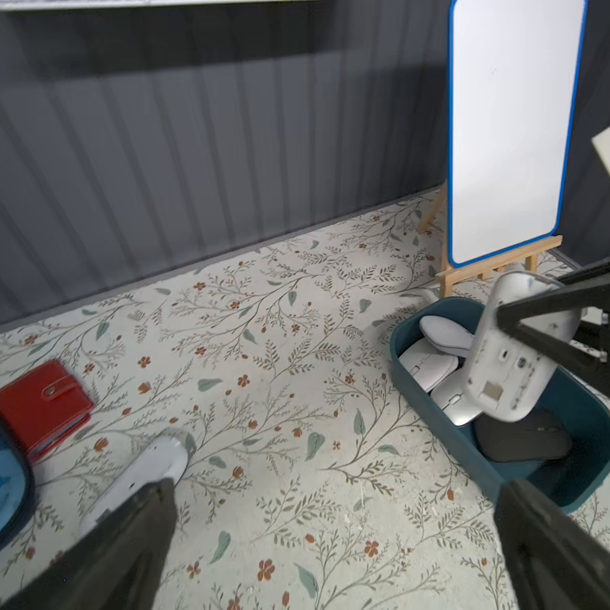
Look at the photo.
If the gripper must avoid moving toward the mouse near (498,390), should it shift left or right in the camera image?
Left.
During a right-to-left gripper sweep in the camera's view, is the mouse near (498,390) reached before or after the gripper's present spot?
Before.
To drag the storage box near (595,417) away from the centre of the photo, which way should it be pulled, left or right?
Right.
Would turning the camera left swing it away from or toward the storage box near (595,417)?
Away from.
